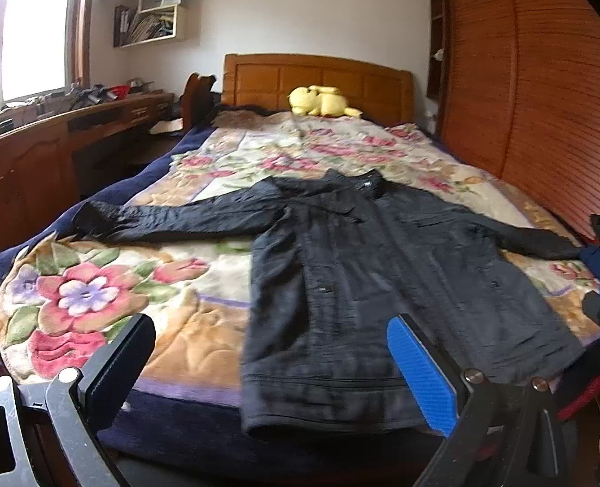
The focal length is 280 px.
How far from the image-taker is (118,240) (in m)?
0.42

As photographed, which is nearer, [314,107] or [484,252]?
[484,252]

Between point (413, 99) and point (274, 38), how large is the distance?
44.84 inches

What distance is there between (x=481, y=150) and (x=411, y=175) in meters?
0.73

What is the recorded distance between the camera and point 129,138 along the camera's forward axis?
135.1cm

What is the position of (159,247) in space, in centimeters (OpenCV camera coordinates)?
(-23.8, 0.7, 43.0)

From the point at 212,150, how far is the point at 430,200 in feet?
2.65

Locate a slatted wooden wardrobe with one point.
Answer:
(524,87)

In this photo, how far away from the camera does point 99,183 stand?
44.00 inches

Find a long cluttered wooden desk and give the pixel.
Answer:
(8, 163)

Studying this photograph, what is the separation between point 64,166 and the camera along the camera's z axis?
80.4 cm

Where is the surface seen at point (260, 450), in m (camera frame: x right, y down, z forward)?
(-0.027, 0.172, 0.182)

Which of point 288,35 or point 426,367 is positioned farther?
point 288,35

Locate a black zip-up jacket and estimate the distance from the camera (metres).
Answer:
[367,280], 0.383 metres

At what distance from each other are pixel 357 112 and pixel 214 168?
118.1cm

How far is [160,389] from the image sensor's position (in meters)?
0.20

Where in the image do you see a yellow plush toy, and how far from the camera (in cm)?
(320, 101), 159.6 cm

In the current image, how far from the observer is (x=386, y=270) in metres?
0.41

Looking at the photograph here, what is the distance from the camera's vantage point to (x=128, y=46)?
1355 millimetres

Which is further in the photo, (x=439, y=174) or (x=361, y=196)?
(x=439, y=174)

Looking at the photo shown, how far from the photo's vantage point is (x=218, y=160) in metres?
0.91
